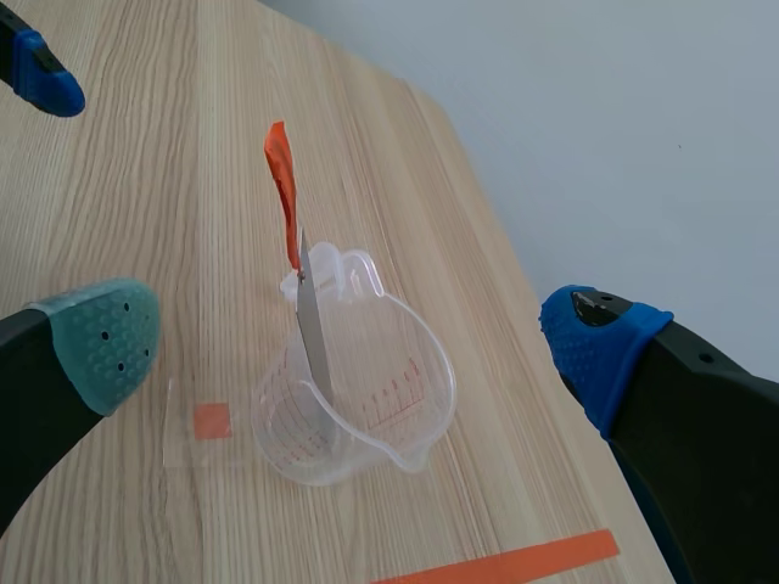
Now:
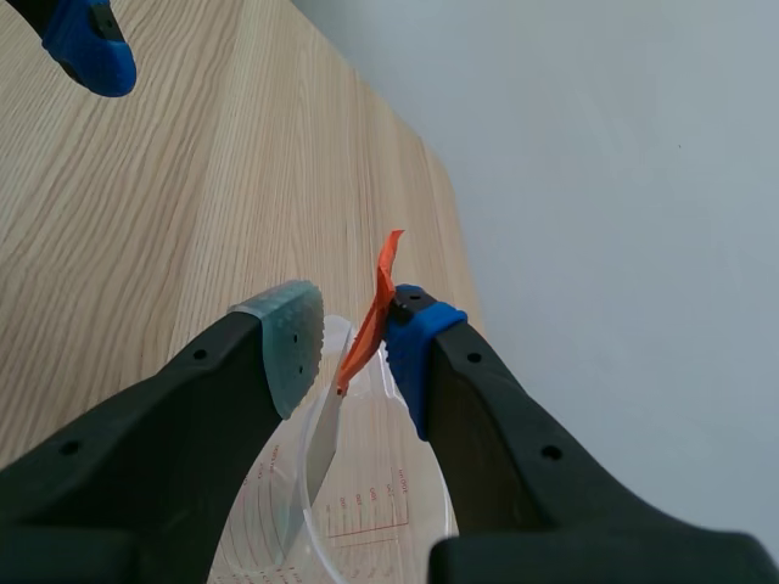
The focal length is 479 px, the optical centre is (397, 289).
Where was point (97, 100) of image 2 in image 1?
[90, 128]
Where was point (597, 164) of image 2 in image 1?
[593, 51]
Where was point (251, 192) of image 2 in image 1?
[243, 171]
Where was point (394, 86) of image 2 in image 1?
[375, 42]
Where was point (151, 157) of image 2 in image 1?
[147, 162]
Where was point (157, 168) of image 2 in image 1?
[154, 170]
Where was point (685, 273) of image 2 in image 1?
[716, 133]
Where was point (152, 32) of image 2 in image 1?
[122, 59]
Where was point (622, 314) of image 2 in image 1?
[661, 195]
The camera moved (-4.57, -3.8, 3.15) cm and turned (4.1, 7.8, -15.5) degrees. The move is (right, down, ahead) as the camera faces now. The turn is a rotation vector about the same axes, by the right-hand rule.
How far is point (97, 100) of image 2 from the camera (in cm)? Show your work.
In image 1: (90, 128)
Lens distortion: small
Corrected for the turn = (90, 128) rotated by (-4.1, -7.8, 15.5) degrees = (56, 62)
Parallax in x = 56 - 97 = -41 px
Pixels from centre = 56 - 397 = -341 px
Depth = (focal length * move right - pixels from centre * move ahead) / parallax = (479 * (-4.57) - (-341) * 3.15) / (-41) = (-2189.03 - (-1074.15)) / (-41) = -1114.88 / (-41) = 27.2 cm
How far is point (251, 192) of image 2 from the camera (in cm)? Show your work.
In image 1: (243, 171)
Lens distortion: small
Corrected for the turn = (243, 171) rotated by (-4.1, -7.8, 15.5) degrees = (206, 155)
Parallax in x = 206 - 251 = -45 px
Pixels from centre = 206 - 397 = -191 px
Depth = (focal length * move right - pixels from centre * move ahead) / parallax = (479 * (-4.57) - (-191) * 3.15) / (-45) = (-2189.03 - (-601.65)) / (-45) = -1587.38 / (-45) = 35.3 cm
